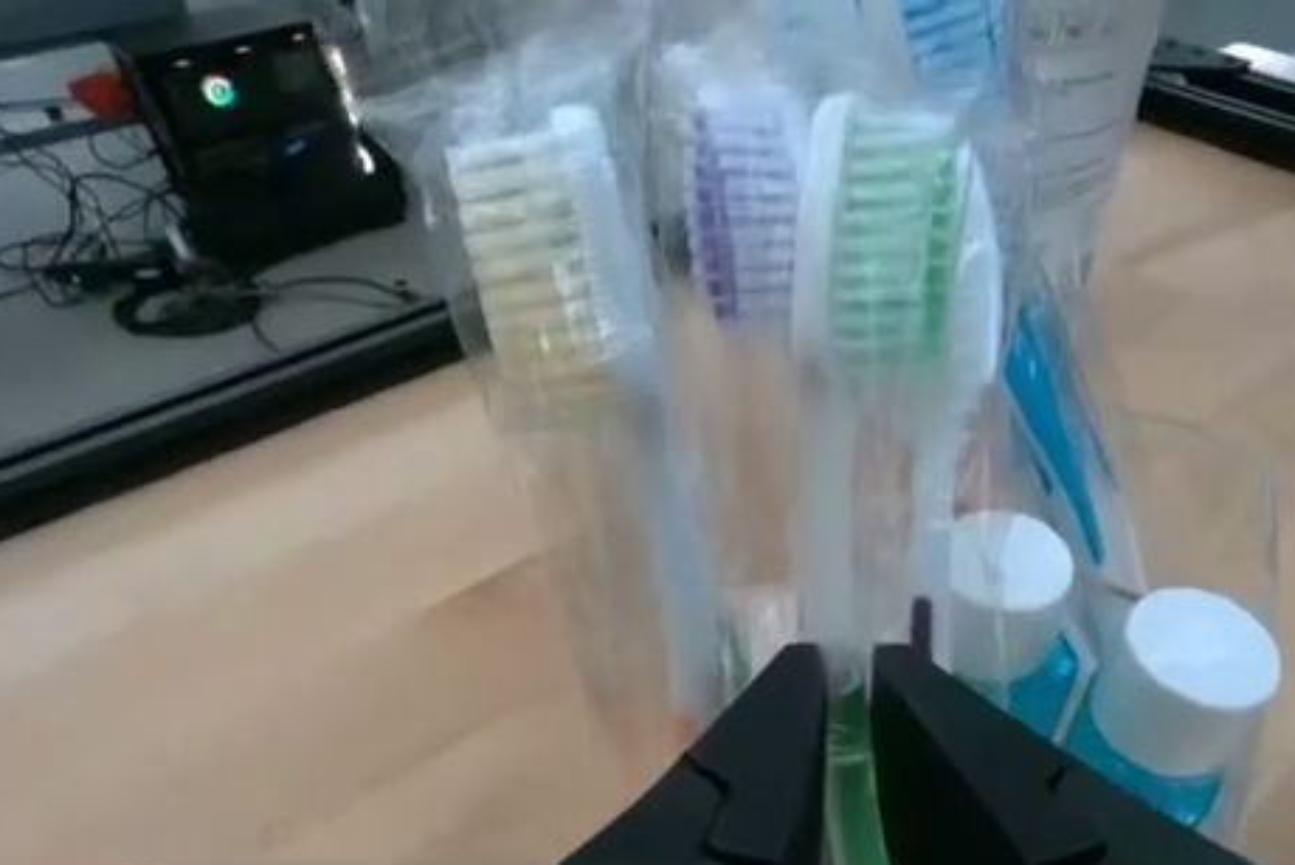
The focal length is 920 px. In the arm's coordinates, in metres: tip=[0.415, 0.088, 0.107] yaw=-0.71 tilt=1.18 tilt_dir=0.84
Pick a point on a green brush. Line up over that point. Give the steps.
Green brush: pixel (891, 209)
Where the gripper would land: (843, 674)
Offset right in the picture: about 0.002 m
Offset up in the picture: about 0.027 m
Picture right, in the arm's axes = (cos(yaw), sin(yaw)) = (cos(-0.71), sin(-0.71)) = (0.758, -0.652)
Picture up, in the arm's axes = (-sin(yaw), cos(yaw)) = (0.652, 0.758)
Move = offset right * picture right + offset up * picture up = 0.002 * (0.758, -0.652) + 0.027 * (0.652, 0.758) = (0.019, 0.019) m
Goal = tip + move = (0.415, 0.088) + (0.019, 0.019) = (0.434, 0.107) m
Distance to move = sqrt(0.019^2 + 0.019^2) = 0.027 m
Lined up to begin with (within 0.02 m)? 0.027 >= 0.02, so no
